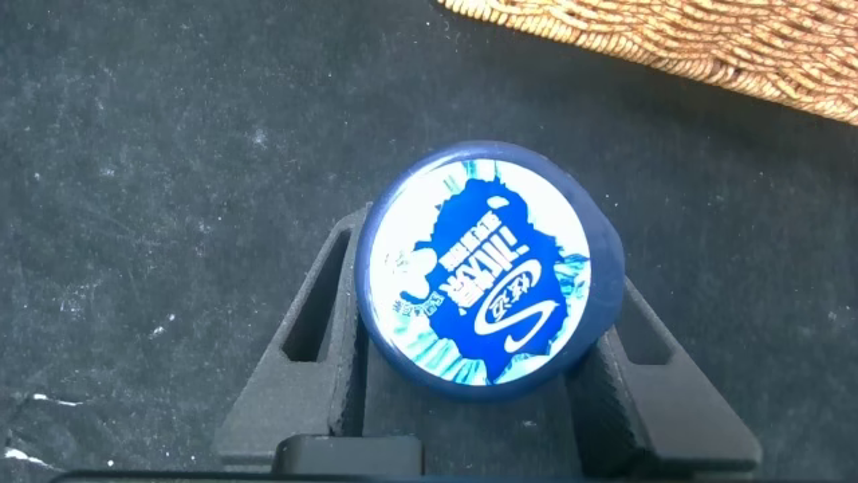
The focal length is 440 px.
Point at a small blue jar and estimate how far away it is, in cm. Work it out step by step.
Location: (489, 263)
Edge pixels: (393, 365), (576, 182)
Apparent size = √((576 − 393)² + (365 − 182)²) = 259 px
Real size ≈ 4.8 cm
Distance from the camera = focal length × real size ÷ apparent size = 440 × 4.8 ÷ 259 = 8.2 cm
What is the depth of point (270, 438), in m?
0.069
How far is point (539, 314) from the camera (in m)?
0.080
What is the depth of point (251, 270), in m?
0.152
